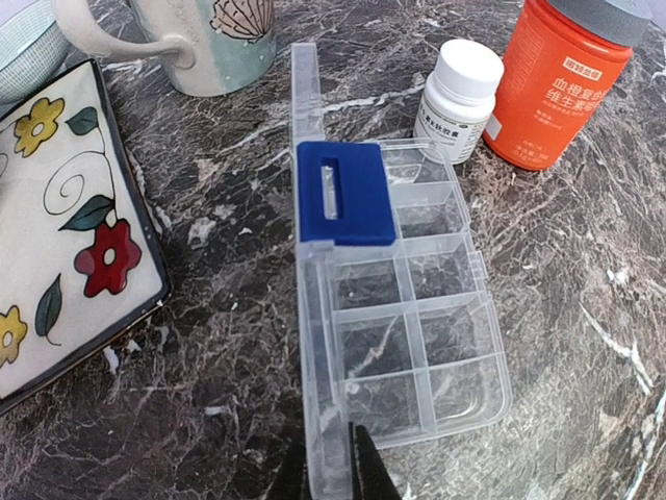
Prompt: If you stuck a marker halfway between the orange bottle located at 569,49 and the small white bottle located at 456,106, which side of the marker would the orange bottle located at 569,49 be on, left or right?
Response: Right

Prompt: With equal real widths, which would appear narrower in the image: the small white bottle located at 456,106 or the blue latch?
Response: The small white bottle

Prompt: A robot reported the blue latch as the less distant object compared with the small white bottle located at 456,106. Was that report accurate?
Response: Yes

Prompt: To push the small white bottle located at 456,106 toward the orange bottle located at 569,49, which side of the small white bottle located at 456,106 does my hand go on, right or left, from the camera's view?
Response: Left

